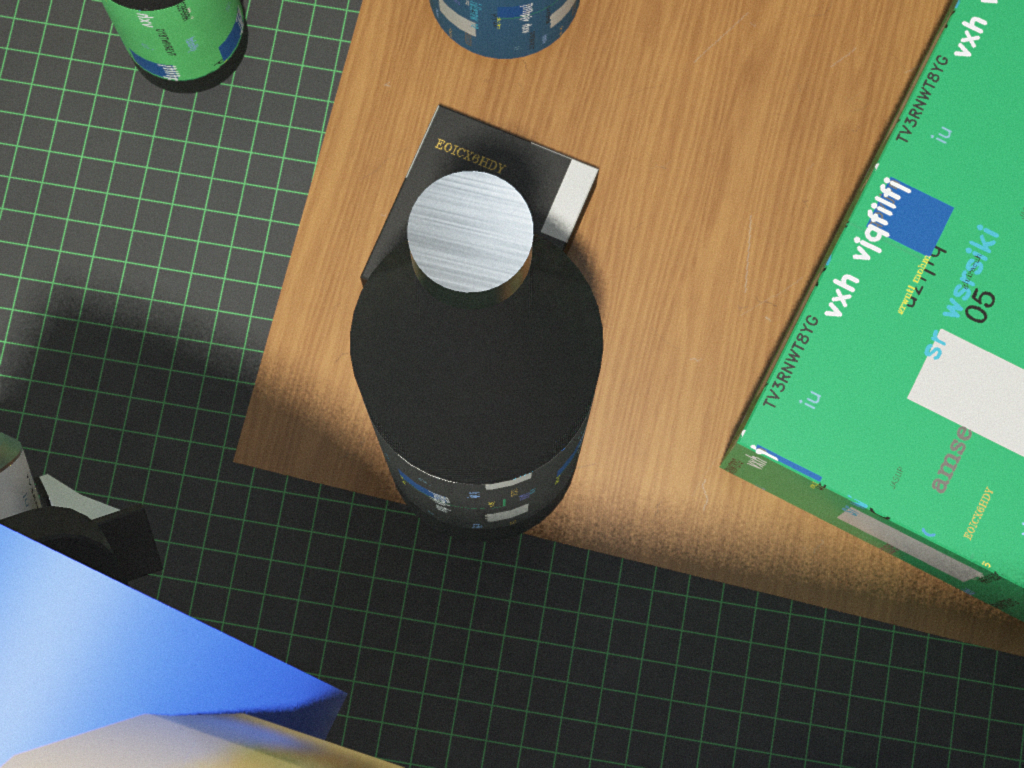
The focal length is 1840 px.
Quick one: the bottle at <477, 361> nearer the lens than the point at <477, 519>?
Yes.

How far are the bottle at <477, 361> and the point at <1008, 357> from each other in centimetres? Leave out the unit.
26.5

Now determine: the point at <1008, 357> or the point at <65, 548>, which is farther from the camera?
point at <1008, 357>

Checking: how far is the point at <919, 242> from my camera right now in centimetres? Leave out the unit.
69.2

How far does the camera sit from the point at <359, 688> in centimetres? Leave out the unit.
71.5

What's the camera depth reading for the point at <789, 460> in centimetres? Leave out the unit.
67.4

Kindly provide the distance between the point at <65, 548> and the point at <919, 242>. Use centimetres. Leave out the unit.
37.0

